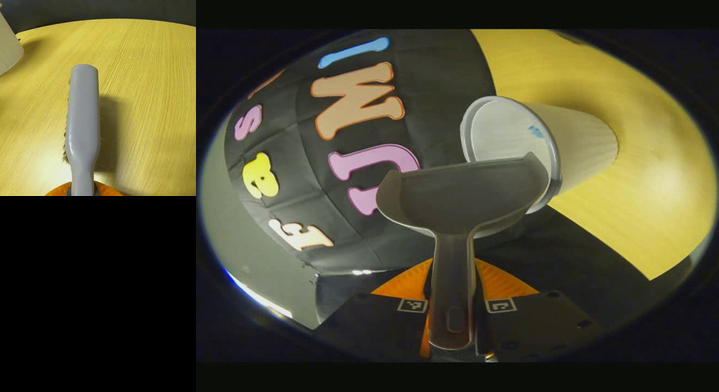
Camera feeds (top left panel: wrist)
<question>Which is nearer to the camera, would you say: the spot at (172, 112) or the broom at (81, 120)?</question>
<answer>The broom at (81, 120)</answer>
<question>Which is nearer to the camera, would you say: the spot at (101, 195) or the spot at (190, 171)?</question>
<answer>The spot at (101, 195)</answer>
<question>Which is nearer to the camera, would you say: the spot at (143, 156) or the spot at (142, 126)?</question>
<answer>The spot at (143, 156)</answer>
